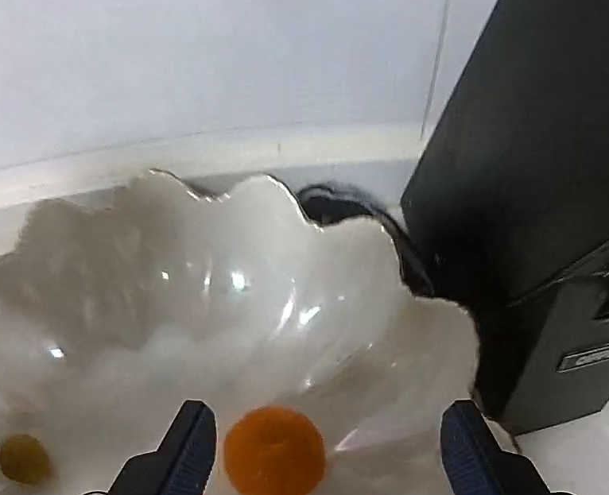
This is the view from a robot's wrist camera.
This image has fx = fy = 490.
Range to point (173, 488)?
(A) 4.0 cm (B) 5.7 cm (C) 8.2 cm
C
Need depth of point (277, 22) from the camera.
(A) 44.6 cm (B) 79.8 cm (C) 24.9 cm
C
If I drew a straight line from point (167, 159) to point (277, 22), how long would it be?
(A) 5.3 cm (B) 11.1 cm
B
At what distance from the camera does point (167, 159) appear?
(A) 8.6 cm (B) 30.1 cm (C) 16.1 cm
B
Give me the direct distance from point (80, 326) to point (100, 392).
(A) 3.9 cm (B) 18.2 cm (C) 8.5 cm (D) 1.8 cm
A
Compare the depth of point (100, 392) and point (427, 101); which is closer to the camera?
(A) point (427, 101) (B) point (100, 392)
B
